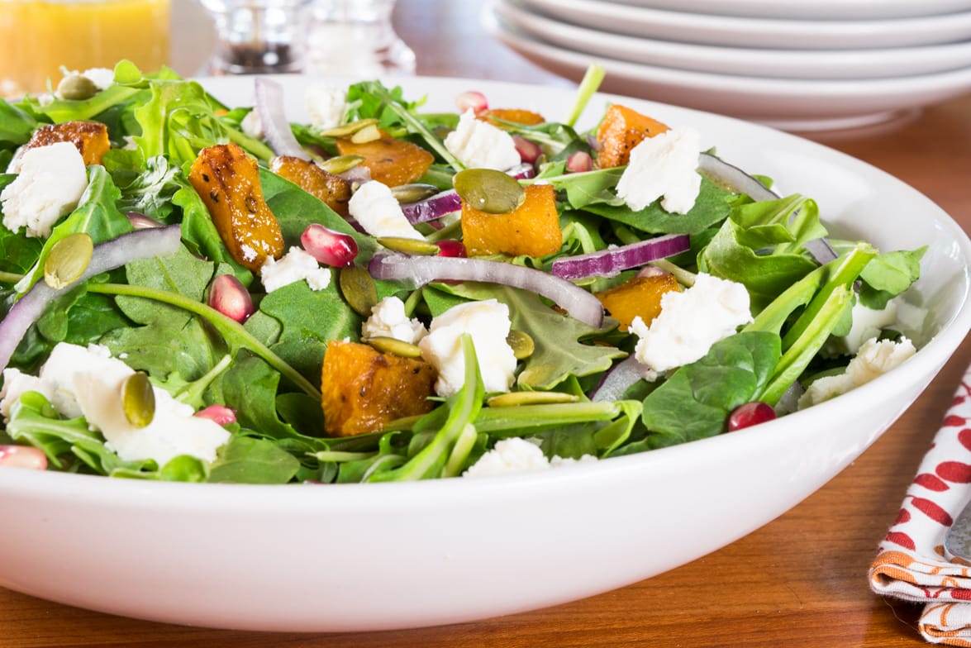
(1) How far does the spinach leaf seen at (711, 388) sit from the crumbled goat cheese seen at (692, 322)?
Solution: roughly 13 mm
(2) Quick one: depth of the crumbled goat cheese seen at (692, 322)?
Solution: roughly 306 mm
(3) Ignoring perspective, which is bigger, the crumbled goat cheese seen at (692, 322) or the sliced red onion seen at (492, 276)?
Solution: the sliced red onion
